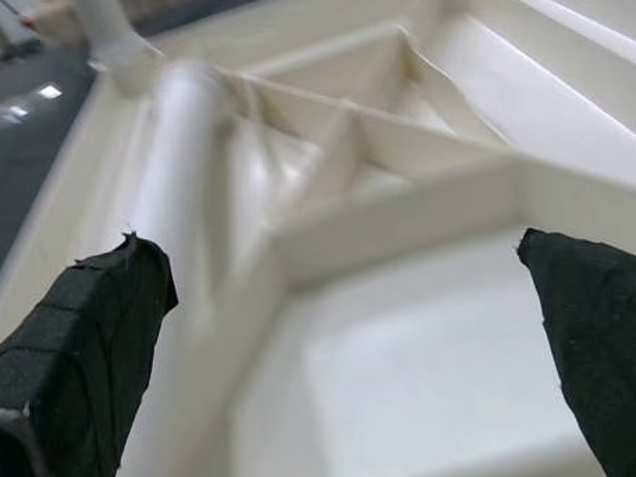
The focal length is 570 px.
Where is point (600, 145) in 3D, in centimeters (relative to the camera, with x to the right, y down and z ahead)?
(12.0, -4.0, 24.0)

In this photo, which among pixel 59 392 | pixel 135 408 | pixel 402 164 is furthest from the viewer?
pixel 402 164

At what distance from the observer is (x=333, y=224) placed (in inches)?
8.42

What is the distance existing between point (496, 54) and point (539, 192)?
15.2 cm

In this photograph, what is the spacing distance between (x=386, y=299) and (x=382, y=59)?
14.9 cm

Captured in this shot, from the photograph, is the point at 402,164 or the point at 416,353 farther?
the point at 402,164

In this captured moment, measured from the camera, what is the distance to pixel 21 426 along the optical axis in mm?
60

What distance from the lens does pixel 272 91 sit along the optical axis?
12.28 inches

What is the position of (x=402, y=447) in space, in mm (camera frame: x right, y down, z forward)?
(25, 61, 170)

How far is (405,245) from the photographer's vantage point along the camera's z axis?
221 mm

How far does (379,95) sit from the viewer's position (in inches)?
11.50

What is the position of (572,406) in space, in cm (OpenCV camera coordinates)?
(3.9, 2.6, 8.9)

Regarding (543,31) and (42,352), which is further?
(543,31)

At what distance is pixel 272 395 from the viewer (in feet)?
0.638

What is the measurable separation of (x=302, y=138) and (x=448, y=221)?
0.115m

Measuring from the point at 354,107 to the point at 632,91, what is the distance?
4.73 inches

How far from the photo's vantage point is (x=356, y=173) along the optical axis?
261 millimetres

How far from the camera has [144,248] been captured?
0.310 ft

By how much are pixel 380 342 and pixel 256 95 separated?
0.595ft

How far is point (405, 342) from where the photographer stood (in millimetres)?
197

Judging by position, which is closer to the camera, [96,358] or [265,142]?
[96,358]

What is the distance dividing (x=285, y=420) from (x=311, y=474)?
0.066 ft

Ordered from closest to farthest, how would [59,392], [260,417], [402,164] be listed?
[59,392]
[260,417]
[402,164]
